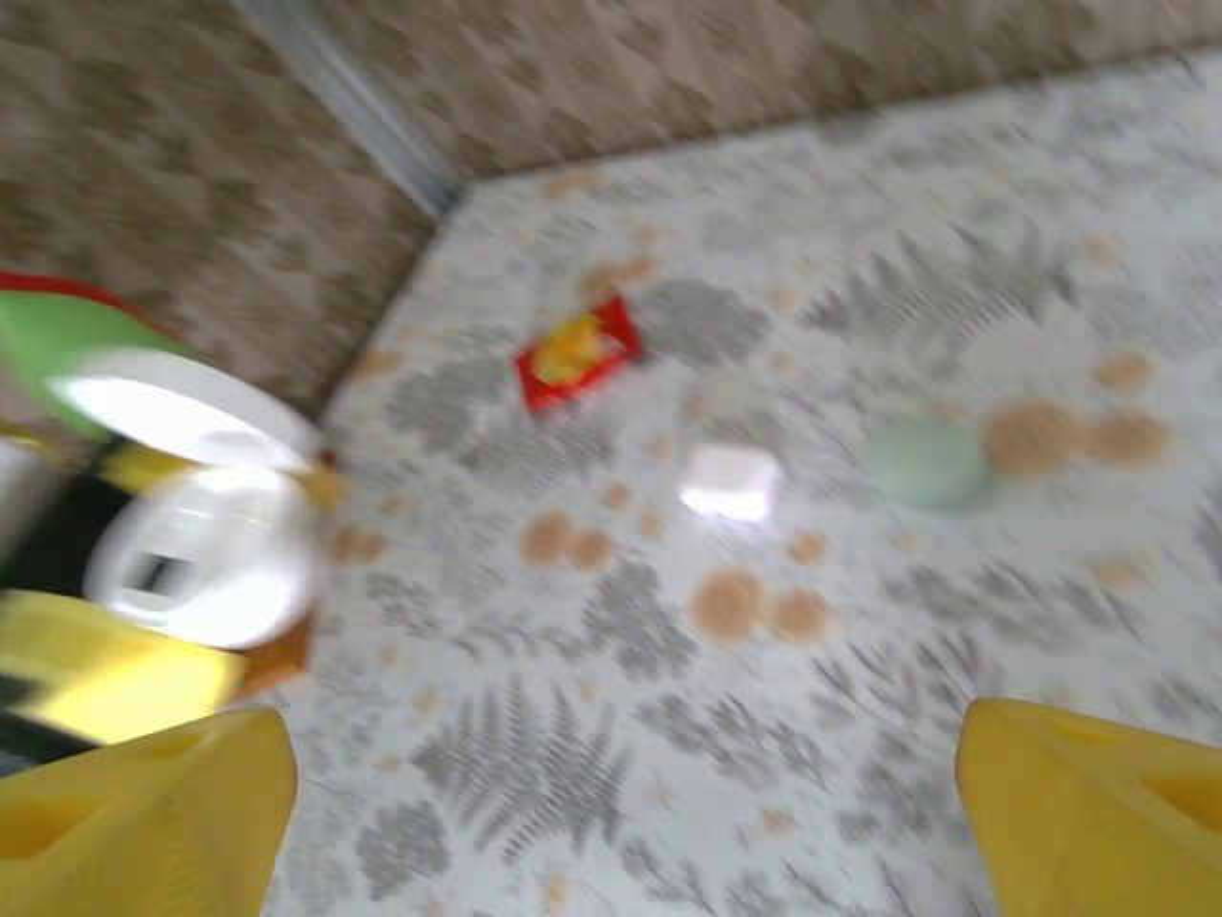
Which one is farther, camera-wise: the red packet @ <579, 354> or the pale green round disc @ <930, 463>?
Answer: red packet
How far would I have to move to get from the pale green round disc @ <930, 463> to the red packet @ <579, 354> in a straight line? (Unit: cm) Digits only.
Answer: 28.1
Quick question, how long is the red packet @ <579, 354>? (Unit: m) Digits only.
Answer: 0.101
